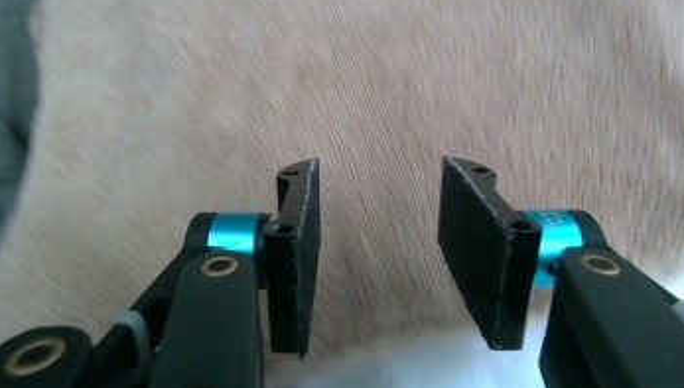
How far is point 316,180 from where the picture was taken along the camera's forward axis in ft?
0.356

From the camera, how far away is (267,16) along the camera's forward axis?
0.192 metres

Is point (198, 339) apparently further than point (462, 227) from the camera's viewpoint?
No

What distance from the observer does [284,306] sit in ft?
0.256

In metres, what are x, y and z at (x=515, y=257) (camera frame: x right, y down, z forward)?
(0.030, 0.011, 0.074)

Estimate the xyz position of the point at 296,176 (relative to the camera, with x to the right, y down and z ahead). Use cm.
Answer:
(-1.0, -0.4, 9.9)

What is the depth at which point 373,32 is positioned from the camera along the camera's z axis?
0.184 meters

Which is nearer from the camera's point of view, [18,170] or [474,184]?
[474,184]

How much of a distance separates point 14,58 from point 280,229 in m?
0.271

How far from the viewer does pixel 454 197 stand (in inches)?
4.02

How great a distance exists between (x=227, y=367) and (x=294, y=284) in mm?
26

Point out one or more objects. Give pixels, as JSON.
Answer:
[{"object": "towel", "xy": [412, 62]}]

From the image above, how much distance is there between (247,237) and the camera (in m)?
0.080

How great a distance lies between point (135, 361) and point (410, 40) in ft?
0.520

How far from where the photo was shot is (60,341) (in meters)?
0.055

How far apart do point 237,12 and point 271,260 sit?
15.5 centimetres

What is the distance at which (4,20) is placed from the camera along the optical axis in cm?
25.6

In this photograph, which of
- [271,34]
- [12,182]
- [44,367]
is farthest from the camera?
[12,182]
